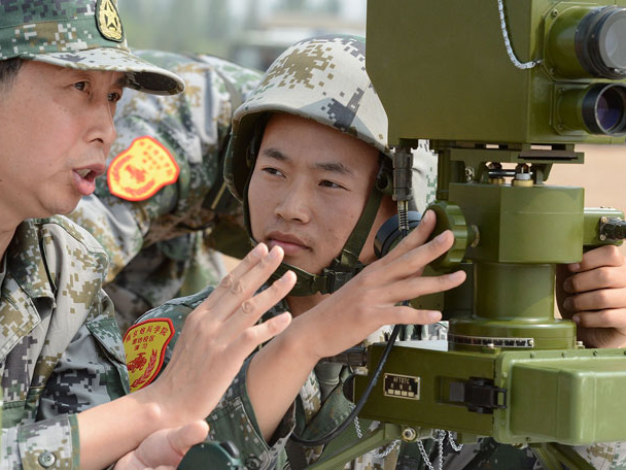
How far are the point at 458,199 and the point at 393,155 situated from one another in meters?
0.20

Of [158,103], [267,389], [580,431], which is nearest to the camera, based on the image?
[580,431]

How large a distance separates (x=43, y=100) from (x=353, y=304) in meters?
0.86

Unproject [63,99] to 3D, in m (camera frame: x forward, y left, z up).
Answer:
(3.02, 0.53, 0.29)

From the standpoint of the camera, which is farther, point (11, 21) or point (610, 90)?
point (11, 21)

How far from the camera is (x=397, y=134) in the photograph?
271 cm

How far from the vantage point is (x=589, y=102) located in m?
2.43

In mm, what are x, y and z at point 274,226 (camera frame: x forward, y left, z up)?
(3460, 94, 21)

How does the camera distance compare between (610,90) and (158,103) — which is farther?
(158,103)

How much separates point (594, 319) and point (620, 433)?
52cm

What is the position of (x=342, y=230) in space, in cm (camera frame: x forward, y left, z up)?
(352, -7, 1)

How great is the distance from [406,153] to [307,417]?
0.83 m

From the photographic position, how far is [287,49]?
13.1 feet

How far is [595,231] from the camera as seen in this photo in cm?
270

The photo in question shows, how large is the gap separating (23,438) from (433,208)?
2.83 feet

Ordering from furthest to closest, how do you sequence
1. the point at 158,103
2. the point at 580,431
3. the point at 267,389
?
1. the point at 158,103
2. the point at 267,389
3. the point at 580,431

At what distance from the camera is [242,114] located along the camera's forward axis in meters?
3.67

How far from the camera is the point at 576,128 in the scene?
246cm

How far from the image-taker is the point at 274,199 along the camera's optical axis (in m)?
3.48

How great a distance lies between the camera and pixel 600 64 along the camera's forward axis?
239cm

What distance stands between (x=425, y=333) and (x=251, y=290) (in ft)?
3.98

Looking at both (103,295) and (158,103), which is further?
(158,103)

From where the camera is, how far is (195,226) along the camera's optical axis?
18.5 feet
